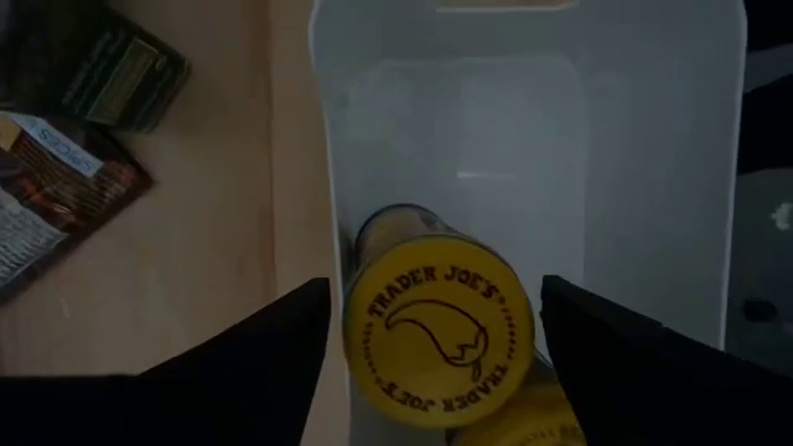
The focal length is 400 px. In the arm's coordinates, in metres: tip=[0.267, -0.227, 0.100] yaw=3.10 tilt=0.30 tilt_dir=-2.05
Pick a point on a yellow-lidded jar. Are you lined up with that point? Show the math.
Yellow-lidded jar: at (436, 331)
Where the gripper would land: (436, 296)
Gap right in the image ≈ -0.002 m
Gap up in the image ≈ -0.005 m
Image right, in the arm's axes = (cos(yaw), sin(yaw)) = (cos(3.10), sin(3.10)) = (-0.999, 0.042)
Image up, in the arm's axes = (-sin(yaw), cos(yaw)) = (-0.042, -0.999)
Move = gap right × image right + gap up × image up = -0.002 × (-0.999, 0.042) + (-0.005) × (-0.042, -0.999) = (0.002, 0.005) m
Goal = tip + move = (0.267, -0.227) + (0.002, 0.005) = (0.269, -0.222) m
Length of the move = √(0.002² + 0.005²) = 0.005 m
Lined up (within 0.02 m)? 0.005 < 0.02, so yes
